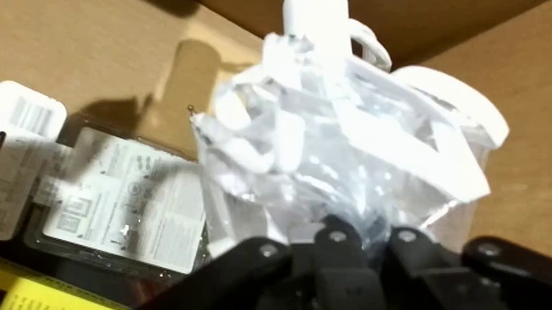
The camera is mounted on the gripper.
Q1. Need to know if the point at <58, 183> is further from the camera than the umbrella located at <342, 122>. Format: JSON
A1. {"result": true}

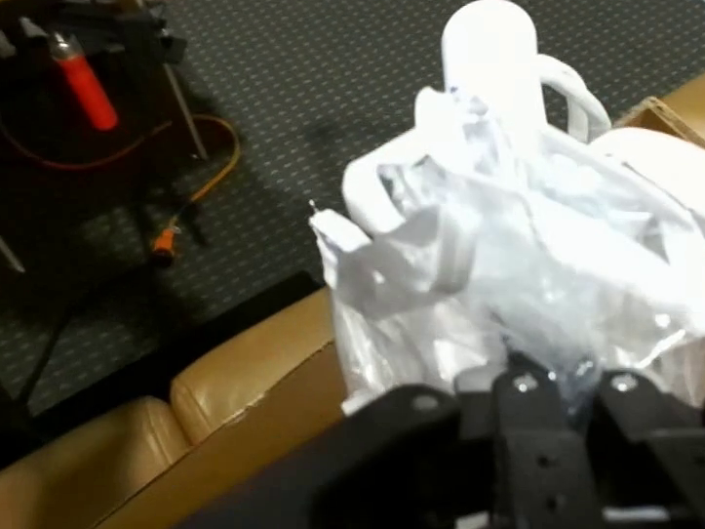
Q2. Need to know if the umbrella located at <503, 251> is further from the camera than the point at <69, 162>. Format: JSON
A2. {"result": false}

